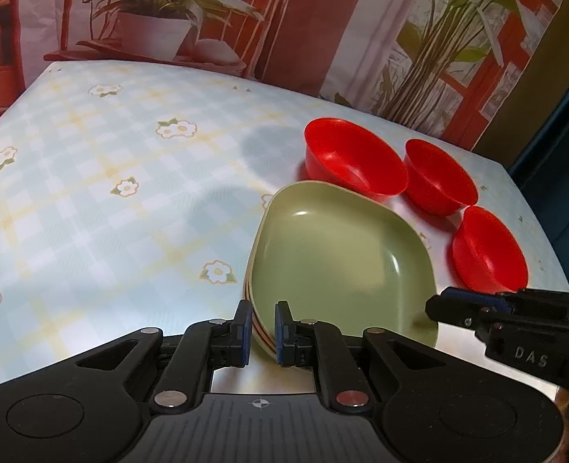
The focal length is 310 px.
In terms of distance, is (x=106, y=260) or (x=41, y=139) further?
(x=41, y=139)

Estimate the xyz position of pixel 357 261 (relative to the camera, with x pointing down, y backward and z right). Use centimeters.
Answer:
(2.3, -24.3, 5.8)

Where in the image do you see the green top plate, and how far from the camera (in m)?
(337, 261), 0.236 m

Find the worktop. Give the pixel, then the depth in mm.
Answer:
[102, 211], 226 mm

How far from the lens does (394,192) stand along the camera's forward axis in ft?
0.97

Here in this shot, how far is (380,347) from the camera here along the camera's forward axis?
0.08 m

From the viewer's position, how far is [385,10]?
41.7cm

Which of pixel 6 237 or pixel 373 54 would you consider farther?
pixel 373 54

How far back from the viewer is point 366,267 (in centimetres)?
24.3

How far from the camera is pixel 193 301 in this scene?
20.8 centimetres

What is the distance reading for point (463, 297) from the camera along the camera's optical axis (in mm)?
194

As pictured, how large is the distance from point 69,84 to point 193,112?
200mm

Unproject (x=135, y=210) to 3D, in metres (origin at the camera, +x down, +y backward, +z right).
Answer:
(-0.018, -0.237, -0.124)

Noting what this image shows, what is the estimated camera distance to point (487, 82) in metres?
0.50

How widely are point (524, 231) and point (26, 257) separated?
2.330 ft

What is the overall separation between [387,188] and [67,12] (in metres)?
0.64

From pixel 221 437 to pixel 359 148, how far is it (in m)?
0.34

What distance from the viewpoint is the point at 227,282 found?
0.23m
